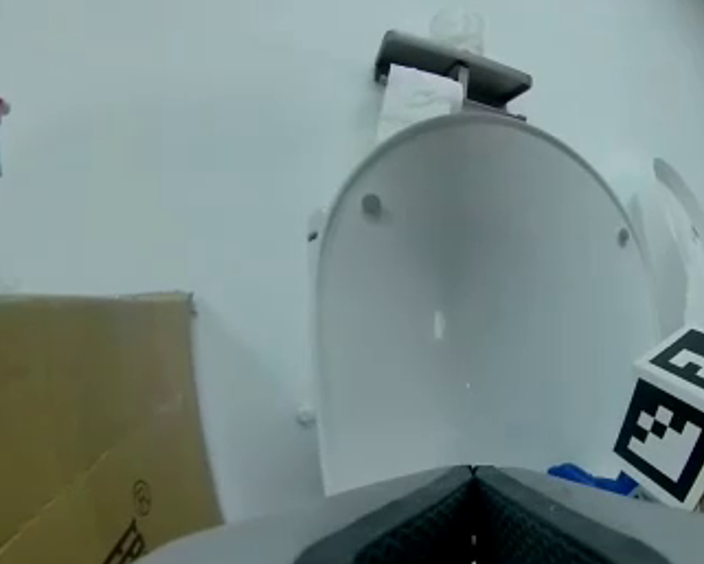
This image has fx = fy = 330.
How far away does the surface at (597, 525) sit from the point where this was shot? 50 millimeters.
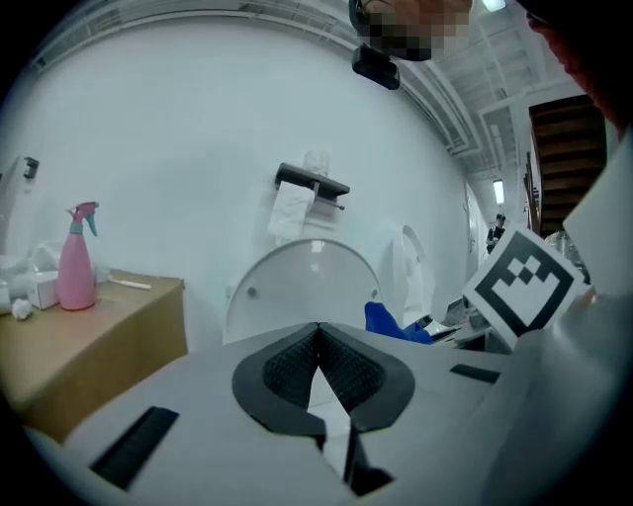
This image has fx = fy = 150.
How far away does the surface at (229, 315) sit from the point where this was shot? 224 millimeters.
